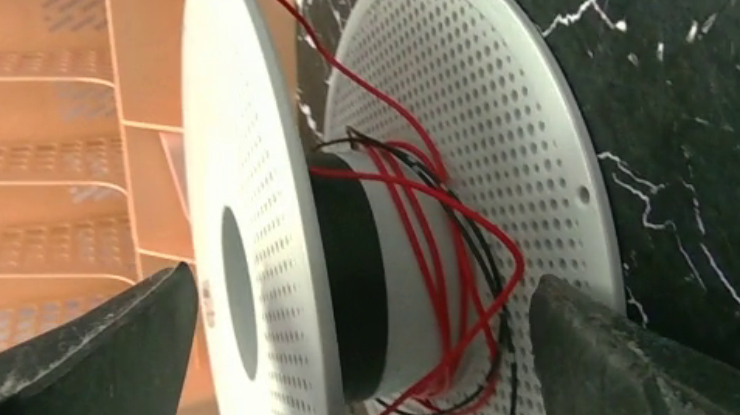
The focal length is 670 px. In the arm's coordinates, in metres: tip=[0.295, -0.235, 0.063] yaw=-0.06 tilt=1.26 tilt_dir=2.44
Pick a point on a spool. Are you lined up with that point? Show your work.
Spool: at (323, 332)
Spot straight below the gripper: (357, 285)
Error right in the picture ≈ 0.029 m, ignoring height (the point only appears left of the landing spot because of the viewpoint)
Error up in the picture ≈ 0.005 m, ignoring height (the point only appears below the landing spot because of the viewpoint)
Picture right, in the arm's axes = (cos(yaw), sin(yaw)) = (cos(-0.06), sin(-0.06)) = (0.998, -0.060)
Picture up, in the arm's axes = (-sin(yaw), cos(yaw)) = (0.060, 0.998)
Move = error right * picture right + error up * picture up = 0.029 * (0.998, -0.060) + 0.005 * (0.060, 0.998) = (0.029, 0.003) m
Target = tip + move = (0.295, -0.235) + (0.029, 0.003) = (0.324, -0.232) m
Length of the move = sqrt(0.029^2 + 0.003^2) = 0.029 m
Lined up (within 0.02 m)? 0.029 >= 0.02, so no
